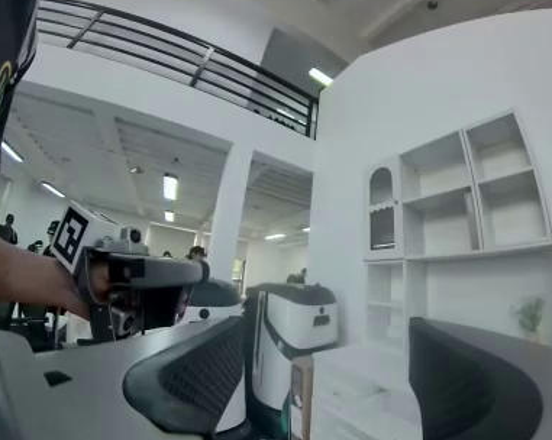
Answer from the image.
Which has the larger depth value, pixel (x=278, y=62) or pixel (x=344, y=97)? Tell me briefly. Pixel (x=278, y=62) is farther.
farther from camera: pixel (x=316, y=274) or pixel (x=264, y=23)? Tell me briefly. Probably pixel (x=264, y=23).
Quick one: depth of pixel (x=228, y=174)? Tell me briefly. 207 centimeters or so.
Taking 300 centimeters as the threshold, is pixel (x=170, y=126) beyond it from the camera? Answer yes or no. No.
